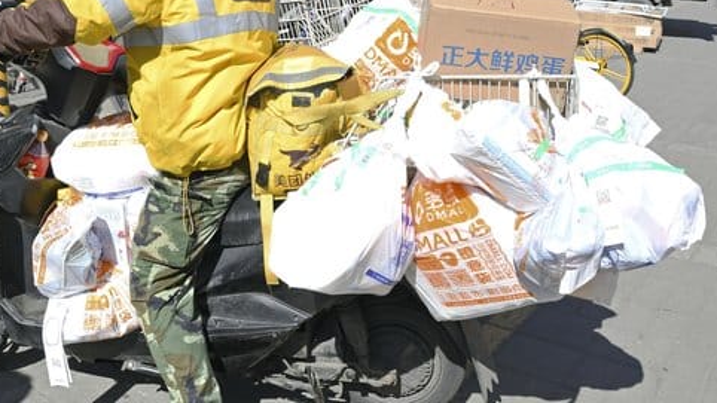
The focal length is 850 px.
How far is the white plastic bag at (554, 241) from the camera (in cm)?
240.2
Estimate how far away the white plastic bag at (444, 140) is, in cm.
250.8
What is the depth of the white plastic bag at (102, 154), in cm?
302.5
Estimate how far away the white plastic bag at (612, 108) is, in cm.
301.4
